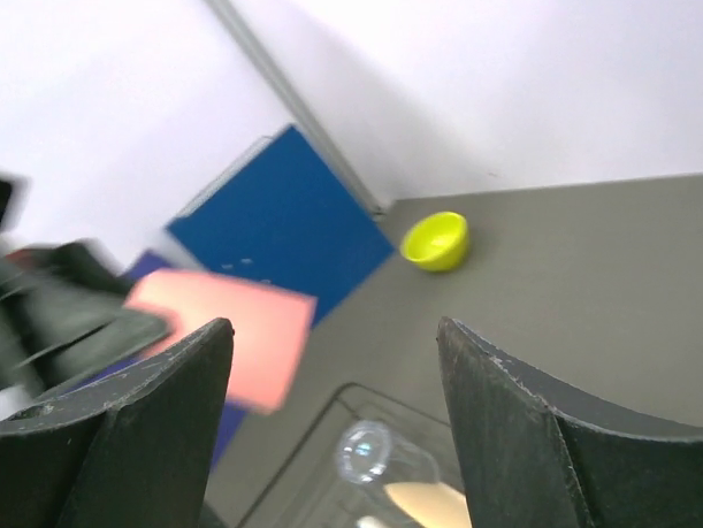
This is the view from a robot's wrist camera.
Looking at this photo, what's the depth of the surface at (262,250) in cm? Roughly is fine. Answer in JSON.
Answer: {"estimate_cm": 80}
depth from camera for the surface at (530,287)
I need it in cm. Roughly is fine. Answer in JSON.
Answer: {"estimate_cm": 63}
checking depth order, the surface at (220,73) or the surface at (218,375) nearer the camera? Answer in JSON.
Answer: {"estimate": "surface at (218,375)"}
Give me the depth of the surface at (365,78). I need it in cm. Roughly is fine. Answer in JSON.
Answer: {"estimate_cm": 80}
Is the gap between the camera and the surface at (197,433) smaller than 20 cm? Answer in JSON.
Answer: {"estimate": true}
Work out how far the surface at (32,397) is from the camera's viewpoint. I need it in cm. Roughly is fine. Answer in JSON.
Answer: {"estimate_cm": 24}
